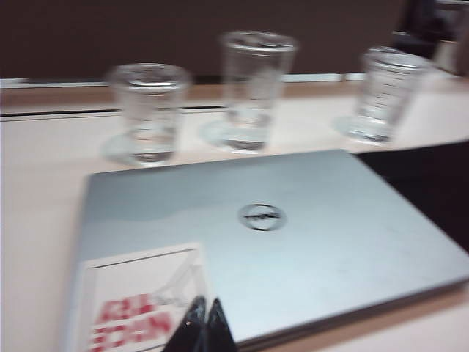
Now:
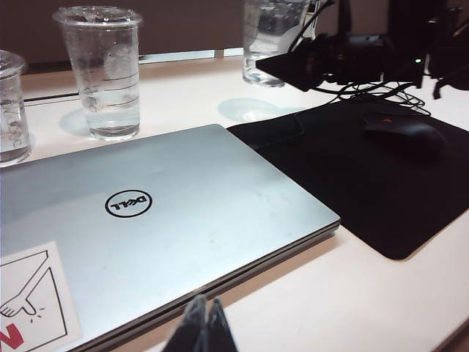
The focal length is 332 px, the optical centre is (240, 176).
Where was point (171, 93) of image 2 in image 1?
[295, 113]
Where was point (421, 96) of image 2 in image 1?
out of view
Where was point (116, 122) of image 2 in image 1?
[247, 137]
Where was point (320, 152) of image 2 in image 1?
[461, 195]
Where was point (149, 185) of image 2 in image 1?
[281, 202]
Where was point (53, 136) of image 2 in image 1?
[193, 143]
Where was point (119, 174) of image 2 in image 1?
[252, 188]
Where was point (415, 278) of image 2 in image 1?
out of view
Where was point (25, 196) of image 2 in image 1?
[175, 195]
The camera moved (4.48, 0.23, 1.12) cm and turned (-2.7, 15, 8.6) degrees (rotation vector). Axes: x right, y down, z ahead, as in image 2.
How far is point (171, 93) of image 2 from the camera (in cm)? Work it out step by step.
Same point in image 1: (295, 113)
Lens distortion: small
With the camera's turn undone = (295, 113) rotated by (2.7, -15, -8.6) degrees = (197, 96)
Parallax in x = 197 - 171 = 26 px
Pixels from centre = 197 - 240 = -43 px
Depth = (focal length * move right - pixels from centre * move ahead) / parallax = (332 * 4.48 - (-43) * 1.12) / 26 = (1487.36 - (-48.16)) / 26 = 1535.52 / 26 = 59.1 cm
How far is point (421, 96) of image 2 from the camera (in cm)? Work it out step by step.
Same point in image 1: out of view, so can't triangulate
Depth by eye ≈ 68.8 cm
